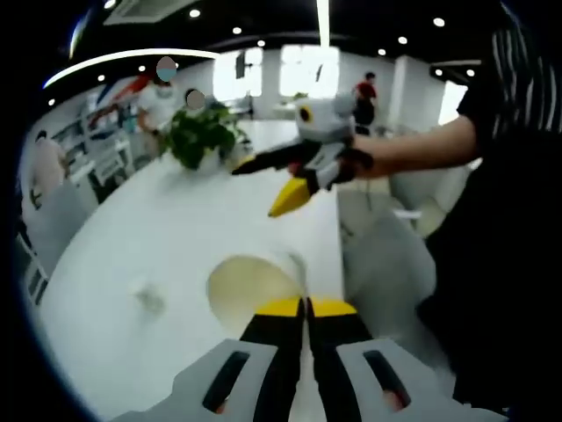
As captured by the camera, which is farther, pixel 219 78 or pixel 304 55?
pixel 219 78

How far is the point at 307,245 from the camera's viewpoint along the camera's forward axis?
468mm

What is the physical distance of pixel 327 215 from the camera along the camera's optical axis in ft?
1.85

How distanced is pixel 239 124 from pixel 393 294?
1.89 m

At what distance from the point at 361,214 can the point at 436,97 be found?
4656mm

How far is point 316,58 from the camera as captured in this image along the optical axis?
144.04 inches

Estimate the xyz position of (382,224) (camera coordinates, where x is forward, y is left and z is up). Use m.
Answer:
(0.373, -0.173, -0.017)

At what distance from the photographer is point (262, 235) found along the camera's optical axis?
0.49 m

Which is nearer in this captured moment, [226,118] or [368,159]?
[368,159]

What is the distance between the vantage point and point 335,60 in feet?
11.91

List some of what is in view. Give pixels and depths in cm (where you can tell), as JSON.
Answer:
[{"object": "white paper cup", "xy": [249, 289]}, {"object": "white table", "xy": [202, 220], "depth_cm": 51.9}, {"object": "small cup", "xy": [147, 296]}, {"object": "potted plant", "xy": [198, 136], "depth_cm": 58.3}]

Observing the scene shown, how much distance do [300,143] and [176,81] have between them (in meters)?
7.02

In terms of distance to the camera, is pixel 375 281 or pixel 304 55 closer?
pixel 375 281

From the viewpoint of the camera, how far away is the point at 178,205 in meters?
0.57

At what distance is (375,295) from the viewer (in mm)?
317

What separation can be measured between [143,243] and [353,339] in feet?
2.04

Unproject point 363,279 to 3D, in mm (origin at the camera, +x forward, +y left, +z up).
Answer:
(368, -132, -133)

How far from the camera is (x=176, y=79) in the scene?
3866mm
